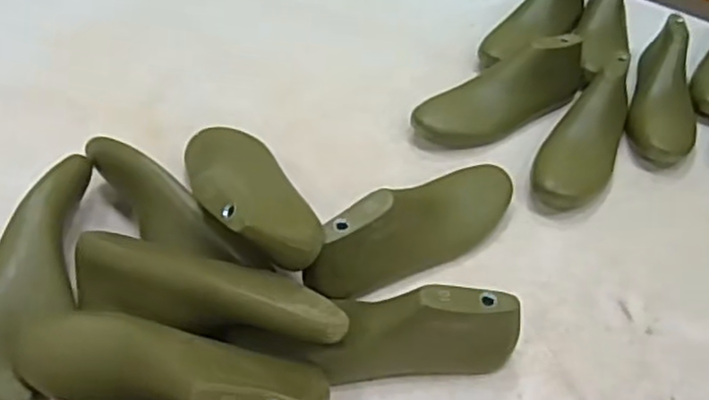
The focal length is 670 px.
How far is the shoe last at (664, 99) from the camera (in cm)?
89.9
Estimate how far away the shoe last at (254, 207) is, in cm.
68.6
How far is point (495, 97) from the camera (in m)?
0.833
